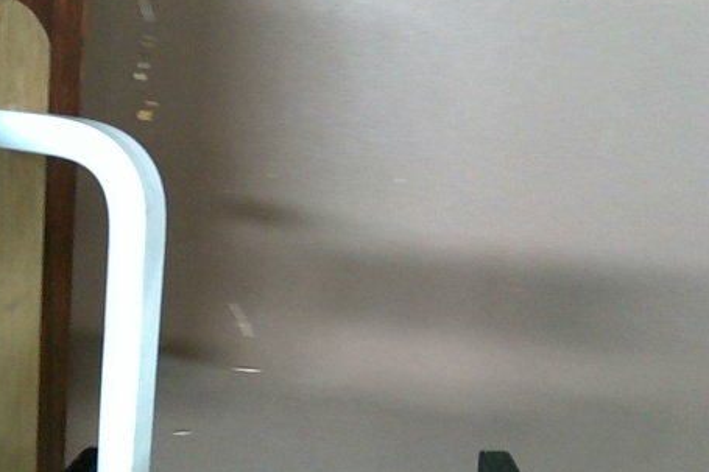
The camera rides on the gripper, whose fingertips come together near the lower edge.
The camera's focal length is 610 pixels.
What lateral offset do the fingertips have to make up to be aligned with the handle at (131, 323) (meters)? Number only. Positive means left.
+0.03

